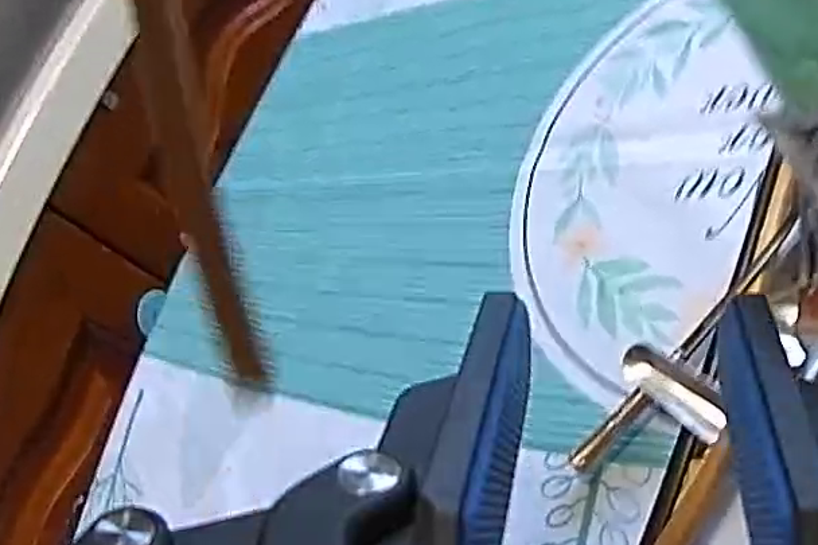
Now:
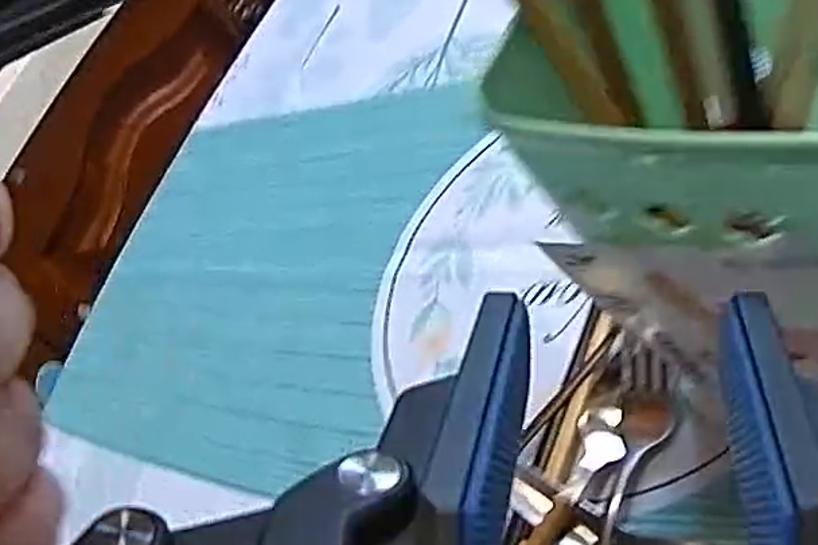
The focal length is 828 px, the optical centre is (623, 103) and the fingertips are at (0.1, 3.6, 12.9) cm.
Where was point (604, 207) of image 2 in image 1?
out of view
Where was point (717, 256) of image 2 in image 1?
out of view
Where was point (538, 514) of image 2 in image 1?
[713, 430]
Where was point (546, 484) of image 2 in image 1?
[719, 395]
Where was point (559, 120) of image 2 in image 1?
out of view
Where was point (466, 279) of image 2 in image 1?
[612, 173]
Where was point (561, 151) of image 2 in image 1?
out of view
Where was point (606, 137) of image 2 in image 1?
out of view
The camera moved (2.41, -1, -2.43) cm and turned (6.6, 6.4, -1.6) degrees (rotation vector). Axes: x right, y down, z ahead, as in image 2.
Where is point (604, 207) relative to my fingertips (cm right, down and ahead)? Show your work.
Match in image 1: out of view, so can't triangulate
Depth by eye ≈ 16.2 cm
Right of the camera = (x − centre x) × depth ÷ focal length = (604 − 623) × 16.2 ÷ 828 = -0.4 cm
Down from the camera = (y − centre y) × depth ÷ focal length = (207 − 103) × 16.2 ÷ 828 = 2.0 cm
From the fingertips = (right, down, depth) − fingertips = (-0.4, 2.0, 16.2) − (0.1, 3.6, 12.9) = (-0.5, -1.6, 3.3) cm
If I closed now, would that point be between the fingertips? no
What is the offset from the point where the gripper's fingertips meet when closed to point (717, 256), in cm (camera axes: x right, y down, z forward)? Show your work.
Match in image 1: out of view, so can't triangulate
Depth by eye ≈ 15.6 cm
Right of the camera = (x − centre x) × depth ÷ focal length = (717 − 623) × 15.6 ÷ 828 = 1.8 cm
Down from the camera = (y − centre y) × depth ÷ focal length = (256 − 103) × 15.6 ÷ 828 = 2.9 cm
From the fingertips = (right, down, depth) − fingertips = (1.8, 2.9, 15.6) − (0.1, 3.6, 12.9) = (1.7, -0.7, 2.7) cm
If I closed now, would that point be between the fingertips? no
